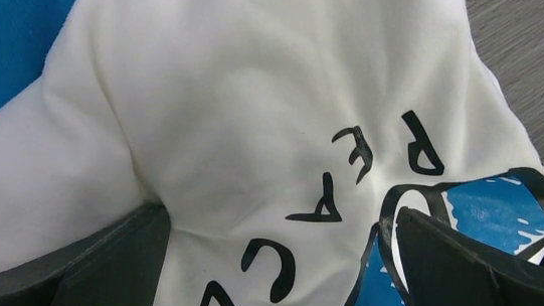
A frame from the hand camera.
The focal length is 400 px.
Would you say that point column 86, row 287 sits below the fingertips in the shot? Yes
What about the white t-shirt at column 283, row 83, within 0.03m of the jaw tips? No
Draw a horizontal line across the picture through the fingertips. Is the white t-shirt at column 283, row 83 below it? No
